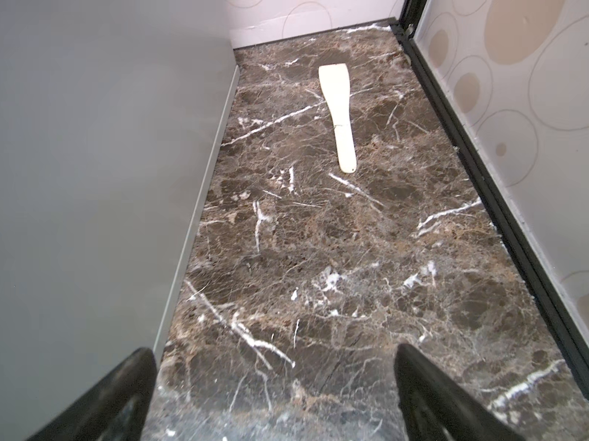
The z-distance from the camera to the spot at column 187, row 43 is 28 cm.
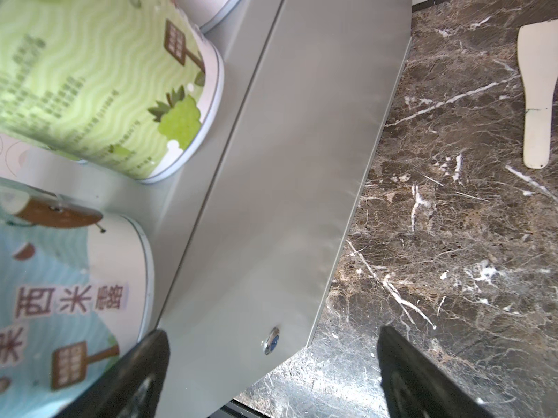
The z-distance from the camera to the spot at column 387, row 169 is 41 cm.
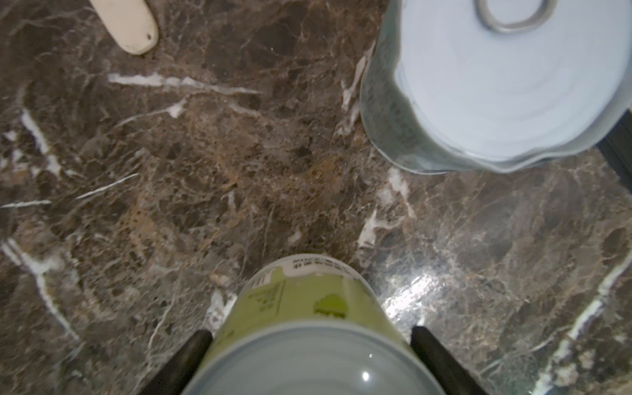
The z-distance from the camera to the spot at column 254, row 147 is 14 cm.
